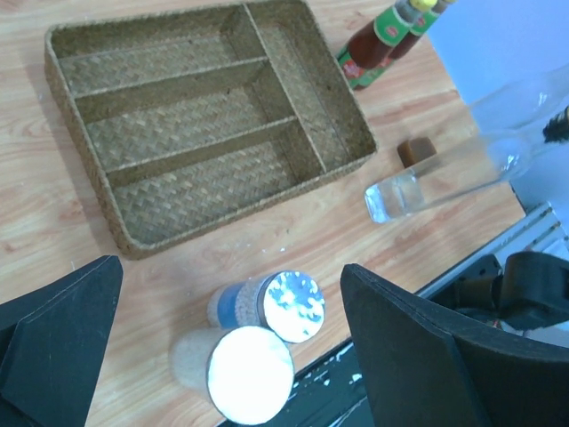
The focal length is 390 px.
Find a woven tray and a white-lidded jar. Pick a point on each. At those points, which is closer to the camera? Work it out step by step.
Woven tray: at (214, 119), depth ≈ 50.1 cm
White-lidded jar: at (233, 364), depth ≈ 27.4 cm
Compare the depths: 27.4 < 50.1
Closer: white-lidded jar
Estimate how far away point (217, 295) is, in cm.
41.2
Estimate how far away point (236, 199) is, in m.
0.482
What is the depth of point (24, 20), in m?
0.444
